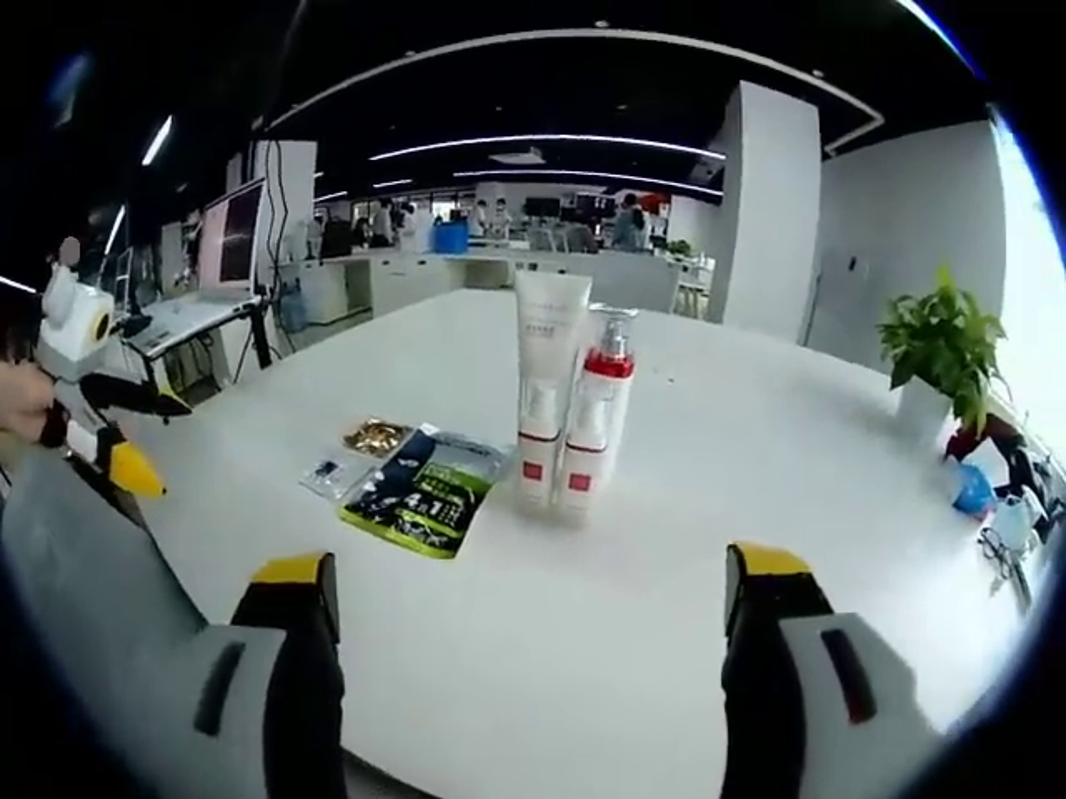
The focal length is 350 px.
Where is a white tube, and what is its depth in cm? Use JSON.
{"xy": [547, 387], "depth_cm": 24.0}
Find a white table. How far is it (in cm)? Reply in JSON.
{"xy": [750, 483], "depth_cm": 32.2}
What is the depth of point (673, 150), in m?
3.660
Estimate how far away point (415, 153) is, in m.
4.442
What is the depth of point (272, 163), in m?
2.643
